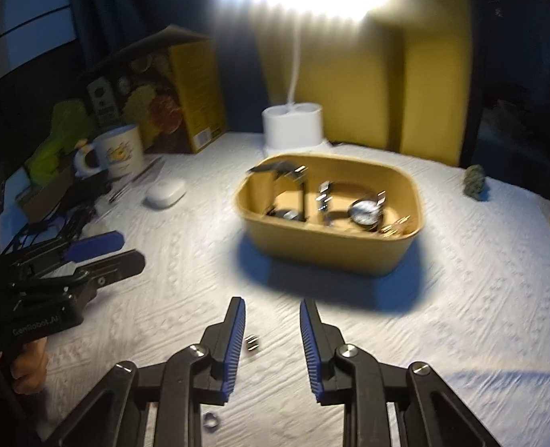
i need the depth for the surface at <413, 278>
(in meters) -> 0.193 meters
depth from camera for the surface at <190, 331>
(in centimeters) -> 18.0 centimeters
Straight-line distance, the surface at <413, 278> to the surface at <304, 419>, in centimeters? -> 15.1 centimeters
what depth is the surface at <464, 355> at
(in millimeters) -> 128 millimeters
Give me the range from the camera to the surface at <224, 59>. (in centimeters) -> 40.1 centimeters
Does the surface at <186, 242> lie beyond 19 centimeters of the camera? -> yes
